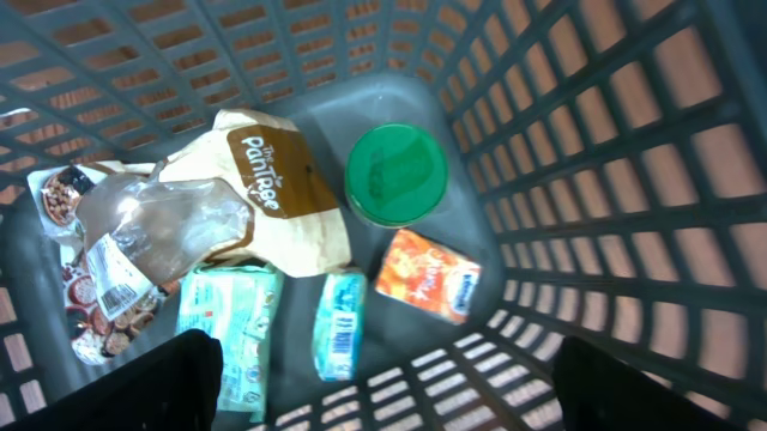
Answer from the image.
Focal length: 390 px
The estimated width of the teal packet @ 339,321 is 33 millimetres.
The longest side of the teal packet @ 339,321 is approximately 74 millimetres.
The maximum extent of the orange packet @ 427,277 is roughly 72 millimetres.
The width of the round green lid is 64 millimetres.
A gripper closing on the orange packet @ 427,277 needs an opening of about 49 millimetres.
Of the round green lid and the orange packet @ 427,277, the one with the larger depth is the orange packet.
